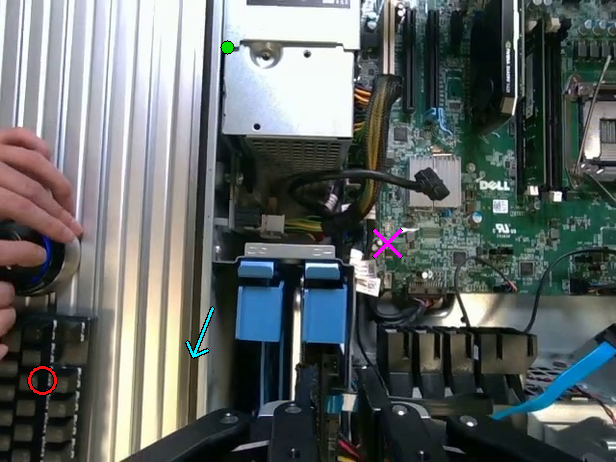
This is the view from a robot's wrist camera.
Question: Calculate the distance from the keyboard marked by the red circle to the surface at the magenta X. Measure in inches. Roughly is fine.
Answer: 12 inches.

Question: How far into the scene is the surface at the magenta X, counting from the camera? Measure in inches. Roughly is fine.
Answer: 13 inches.

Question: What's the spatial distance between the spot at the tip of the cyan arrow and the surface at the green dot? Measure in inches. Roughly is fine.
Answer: 6 inches.

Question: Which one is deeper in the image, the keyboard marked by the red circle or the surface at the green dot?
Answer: The keyboard marked by the red circle.

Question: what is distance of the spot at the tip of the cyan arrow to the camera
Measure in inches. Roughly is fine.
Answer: 7 inches.

